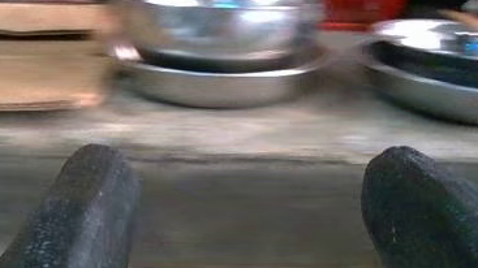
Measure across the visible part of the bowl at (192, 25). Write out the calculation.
Real size ~ 12.7 cm
Endpoints: (123, 23), (316, 31)
Apparent size = sqrt((316 - 123)**2 + (31 - 23)**2) = 193 px
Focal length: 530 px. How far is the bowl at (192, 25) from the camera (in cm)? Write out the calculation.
Distance = focal length * real size / apparent size = 530 * 12.7 / 193 = 34.9 cm
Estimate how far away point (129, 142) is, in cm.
28.7
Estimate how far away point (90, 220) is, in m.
0.072
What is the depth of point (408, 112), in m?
0.347
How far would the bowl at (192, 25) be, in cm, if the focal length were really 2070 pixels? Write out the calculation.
Distance = focal length * real size / apparent size = 2070 * 12.7 / 193 = 136.2 cm
